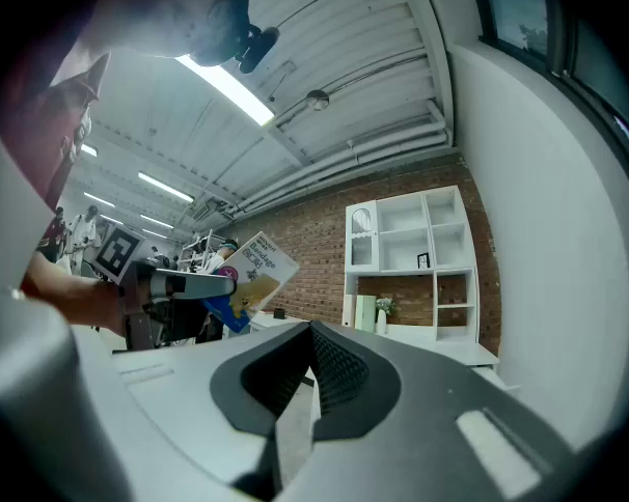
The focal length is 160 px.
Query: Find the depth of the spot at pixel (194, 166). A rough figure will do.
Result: I'd say 225 cm.
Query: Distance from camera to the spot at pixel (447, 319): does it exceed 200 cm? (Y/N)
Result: N
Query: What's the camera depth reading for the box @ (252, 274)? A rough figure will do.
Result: Around 23 cm.
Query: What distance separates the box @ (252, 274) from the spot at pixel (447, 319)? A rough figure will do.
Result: They're about 153 cm apart.
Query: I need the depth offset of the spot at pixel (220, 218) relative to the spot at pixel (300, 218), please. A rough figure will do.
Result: Around 138 cm, I think.
